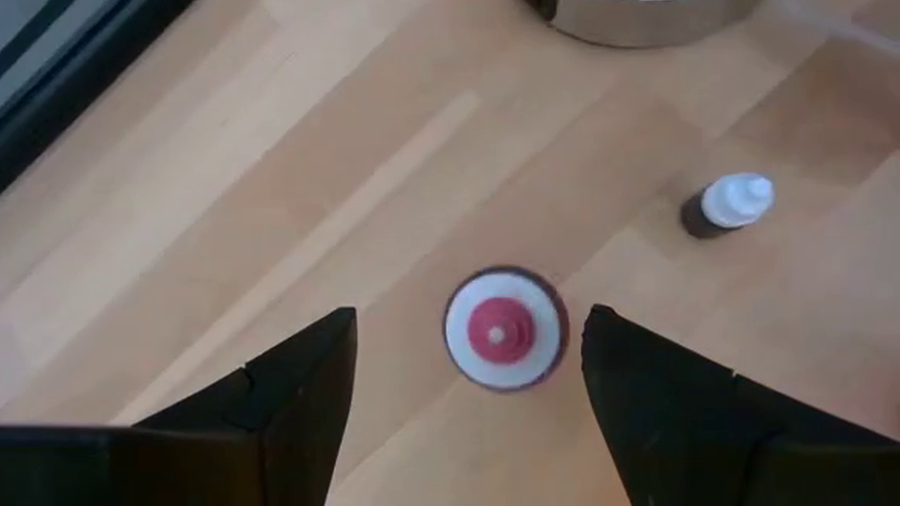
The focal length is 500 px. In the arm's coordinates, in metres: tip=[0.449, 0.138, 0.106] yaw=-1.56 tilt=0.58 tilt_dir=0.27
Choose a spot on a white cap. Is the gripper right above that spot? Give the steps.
White cap: pixel (727, 207)
Spot straight below the gripper: (480, 330)
Error right in the image ≈ 0.087 m
Error up in the image ≈ 0.040 m
Image right, in the arm's axes = (cos(yaw), sin(yaw)) = (cos(-1.56), sin(-1.56)) = (0.011, -1.000)
Image up, in the arm's axes = (-sin(yaw), cos(yaw)) = (1.000, 0.011)
Move = error right × image right + error up × image up = 0.087 × (0.011, -1.000) + 0.040 × (1.000, 0.011) = (0.041, -0.087) m
Goal = tip + move = (0.449, 0.138) + (0.041, -0.087) = (0.490, 0.051) m
Length of the move = √(0.041² + (-0.087)²) = 0.096 m
Lined up (within 0.02 m)? 0.096 ≥ 0.02, so no
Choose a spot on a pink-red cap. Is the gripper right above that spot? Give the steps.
Pink-red cap: pixel (505, 330)
Spot straight below the gripper: (480, 330)
Error right in the image ≈ 0.011 m
Error up in the image ≈ 0.000 m
Image right, in the arm's axes = (cos(yaw), sin(yaw)) = (cos(-1.56), sin(-1.56)) = (0.011, -1.000)
Image up, in the arm's axes = (-sin(yaw), cos(yaw)) = (1.000, 0.011)
Move = error right × image right + error up × image up = 0.011 × (0.011, -1.000) + 0.000 × (1.000, 0.011) = (0.000, -0.011) m
Goal = tip + move = (0.449, 0.138) + (0.000, -0.011) = (0.449, 0.127) m
Length of the move = √(0.000² + (-0.011)²) = 0.011 m
Lined up (within 0.02 m)? 0.011 < 0.02, so yes
